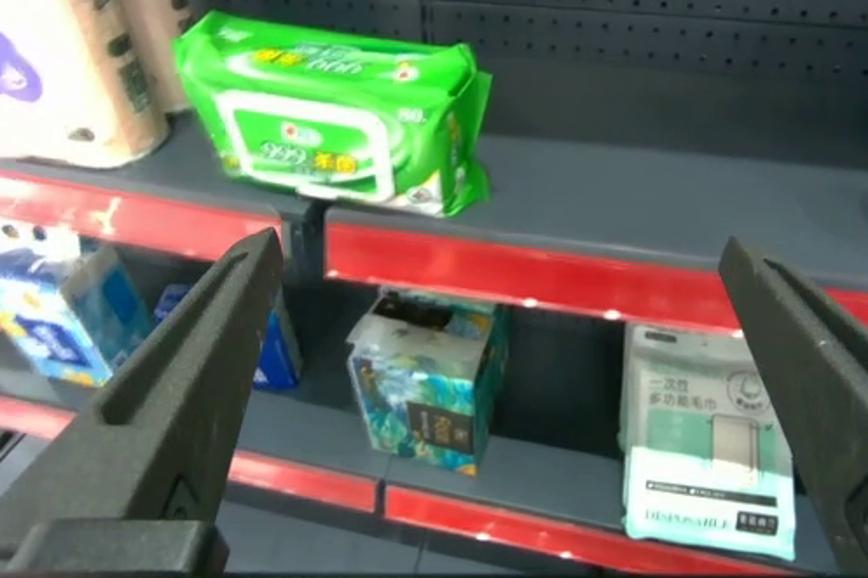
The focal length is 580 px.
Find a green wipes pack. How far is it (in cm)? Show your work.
Location: (332, 112)
Edge pixels: (188, 96), (477, 134)
Span in the image = √((477 - 188)² + (134 - 96)²) = 291 px
True span ≈ 19.1 cm
Distance from the camera = focal length × true span / span in the image = 580 × 19.1 / 291 = 38.1 cm
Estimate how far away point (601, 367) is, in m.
0.80
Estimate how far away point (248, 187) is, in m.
0.43
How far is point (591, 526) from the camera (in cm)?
63.8
